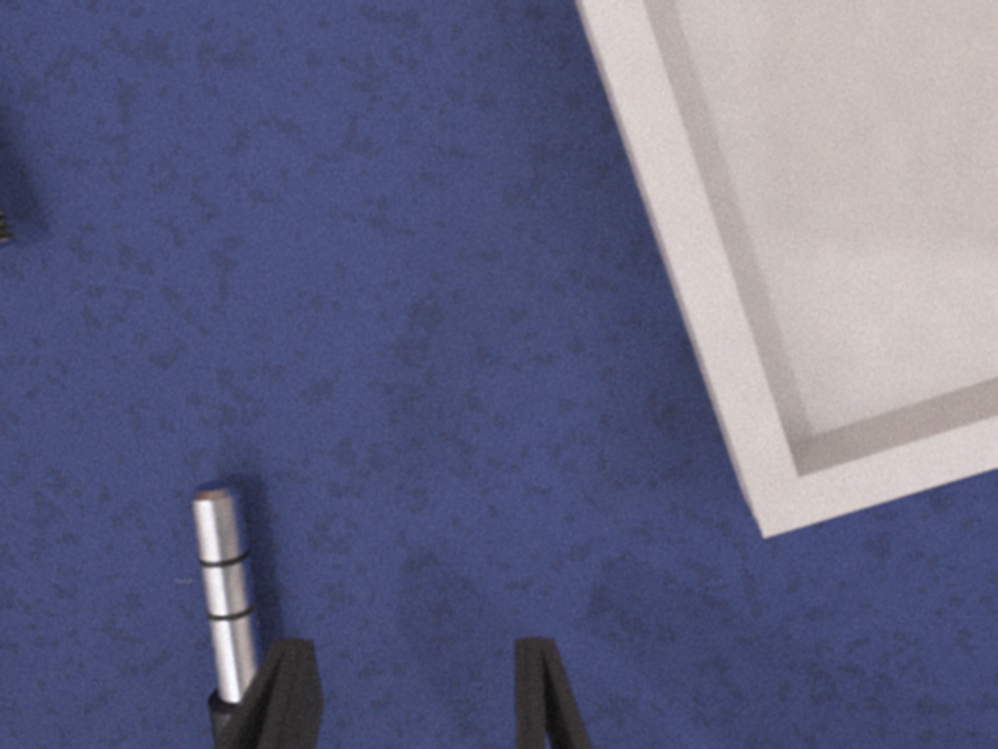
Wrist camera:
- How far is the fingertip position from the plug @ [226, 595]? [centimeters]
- 3.1cm
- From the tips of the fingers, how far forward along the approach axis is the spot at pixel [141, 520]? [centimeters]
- 2.7cm
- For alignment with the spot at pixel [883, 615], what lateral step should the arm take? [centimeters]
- Right by 5.9cm
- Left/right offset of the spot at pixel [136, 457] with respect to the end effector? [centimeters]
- Left by 4.0cm
